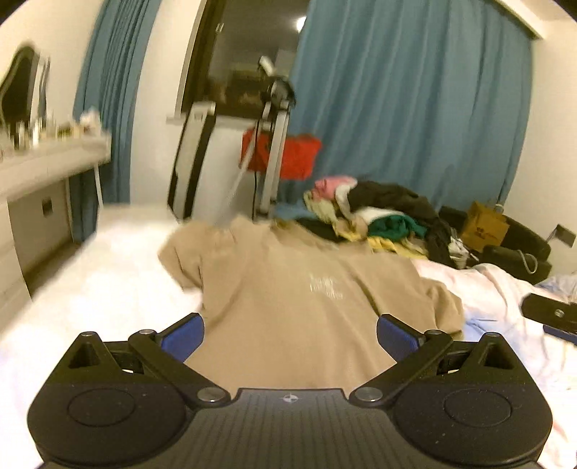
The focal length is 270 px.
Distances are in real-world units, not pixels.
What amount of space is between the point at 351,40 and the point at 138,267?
1540 millimetres

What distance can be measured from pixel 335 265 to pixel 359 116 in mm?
1218

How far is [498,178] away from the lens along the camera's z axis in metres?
1.461

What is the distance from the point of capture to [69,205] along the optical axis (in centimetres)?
135.3

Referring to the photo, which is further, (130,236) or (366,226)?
(366,226)

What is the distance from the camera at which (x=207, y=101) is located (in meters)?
1.396

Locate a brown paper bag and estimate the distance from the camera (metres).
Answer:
(485,226), 1.344 metres

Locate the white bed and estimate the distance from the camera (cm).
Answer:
[90, 289], 28.3 cm

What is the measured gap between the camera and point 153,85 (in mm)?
1261

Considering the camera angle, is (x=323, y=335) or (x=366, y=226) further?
(x=366, y=226)

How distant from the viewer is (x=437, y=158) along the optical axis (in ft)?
4.520

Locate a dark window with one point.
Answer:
[245,61]

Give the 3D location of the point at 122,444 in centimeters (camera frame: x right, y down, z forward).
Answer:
(-3.6, 4.1, 3.7)

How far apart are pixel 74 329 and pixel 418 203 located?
1.279 metres

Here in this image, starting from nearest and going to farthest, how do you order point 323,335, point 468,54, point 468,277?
point 323,335
point 468,277
point 468,54

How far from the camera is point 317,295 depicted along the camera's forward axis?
391mm

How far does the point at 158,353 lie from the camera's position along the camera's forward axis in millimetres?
77

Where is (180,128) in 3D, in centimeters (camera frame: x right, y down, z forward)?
(-65.8, -73.7, 140.2)

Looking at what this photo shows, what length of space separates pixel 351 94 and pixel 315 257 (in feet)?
3.876

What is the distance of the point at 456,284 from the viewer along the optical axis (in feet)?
1.694
